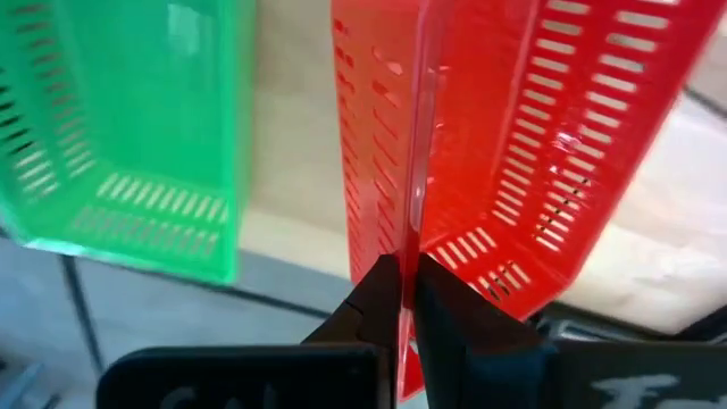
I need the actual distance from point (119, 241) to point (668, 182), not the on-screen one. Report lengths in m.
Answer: 0.352 m
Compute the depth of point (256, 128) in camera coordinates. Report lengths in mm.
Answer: 216 mm
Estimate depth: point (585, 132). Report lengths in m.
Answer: 0.172 m
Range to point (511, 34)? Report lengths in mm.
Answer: 176 mm
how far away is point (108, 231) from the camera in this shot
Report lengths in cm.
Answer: 20.0 cm
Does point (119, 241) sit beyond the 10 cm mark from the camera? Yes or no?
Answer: Yes
